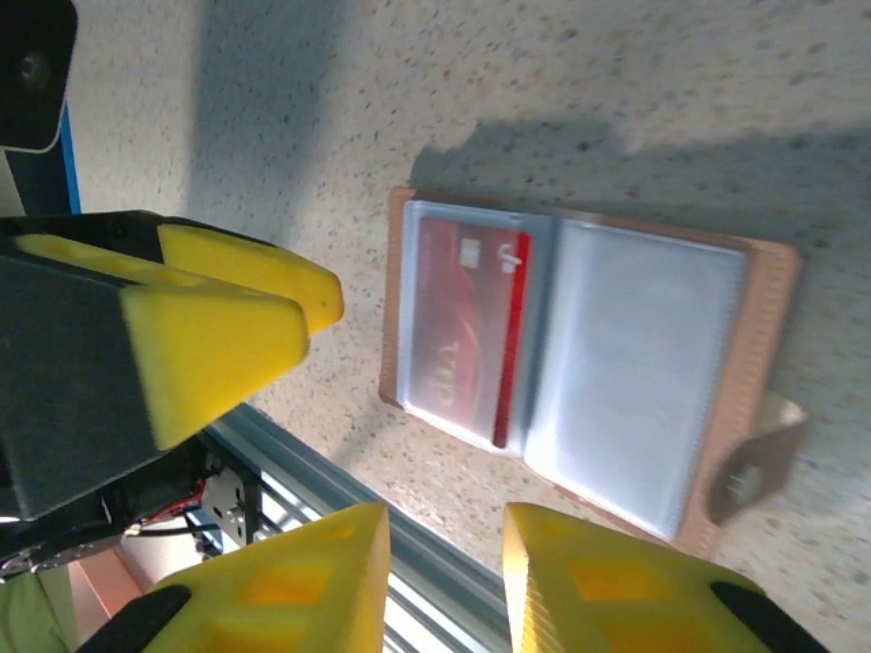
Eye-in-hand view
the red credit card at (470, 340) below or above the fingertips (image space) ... above
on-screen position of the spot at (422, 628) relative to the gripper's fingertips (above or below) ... below
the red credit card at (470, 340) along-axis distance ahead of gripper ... 120 millimeters
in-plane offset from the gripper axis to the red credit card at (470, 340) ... 11 millimeters to the right, 24 millimeters down
